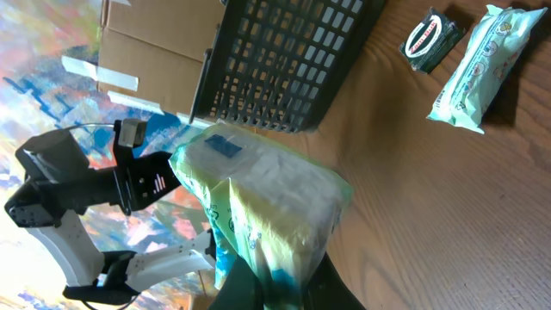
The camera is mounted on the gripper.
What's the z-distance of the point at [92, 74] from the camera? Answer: about 866 millimeters
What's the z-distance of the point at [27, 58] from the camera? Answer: about 819 millimeters
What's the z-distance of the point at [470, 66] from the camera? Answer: about 262 millimeters
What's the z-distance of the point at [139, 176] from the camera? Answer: about 407 millimeters
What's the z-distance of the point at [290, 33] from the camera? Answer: about 503 millimeters
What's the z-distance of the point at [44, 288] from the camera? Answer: about 1314 millimeters
